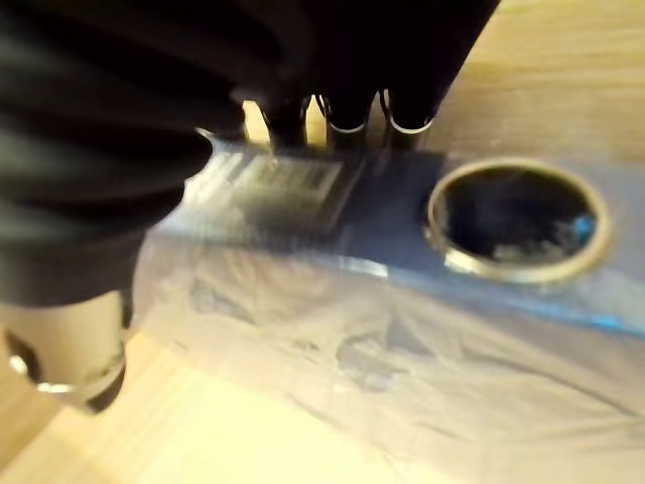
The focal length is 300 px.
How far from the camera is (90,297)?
6.7 cm

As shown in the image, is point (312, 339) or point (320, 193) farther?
point (312, 339)

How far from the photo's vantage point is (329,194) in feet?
0.294

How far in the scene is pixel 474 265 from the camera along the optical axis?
68 mm

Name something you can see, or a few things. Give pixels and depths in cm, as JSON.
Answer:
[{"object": "folder", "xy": [383, 273], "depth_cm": 7.5}]

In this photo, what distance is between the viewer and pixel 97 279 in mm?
64

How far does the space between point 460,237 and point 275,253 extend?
0.151 ft

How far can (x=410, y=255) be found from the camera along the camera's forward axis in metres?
0.072

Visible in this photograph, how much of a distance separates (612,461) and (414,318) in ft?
0.231

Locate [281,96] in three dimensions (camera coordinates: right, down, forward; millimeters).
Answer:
(-7, -32, 63)

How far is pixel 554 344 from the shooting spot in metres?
0.066

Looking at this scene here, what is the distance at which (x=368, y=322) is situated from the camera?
0.335ft

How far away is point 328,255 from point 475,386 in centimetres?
6.3

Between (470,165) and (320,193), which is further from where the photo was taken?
(320,193)

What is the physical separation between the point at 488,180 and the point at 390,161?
0.030 metres

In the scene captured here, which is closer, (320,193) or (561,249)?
(561,249)

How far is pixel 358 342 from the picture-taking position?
0.129 m

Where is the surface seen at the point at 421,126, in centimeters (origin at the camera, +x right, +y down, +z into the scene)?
(3.6, -4.3, 10.3)
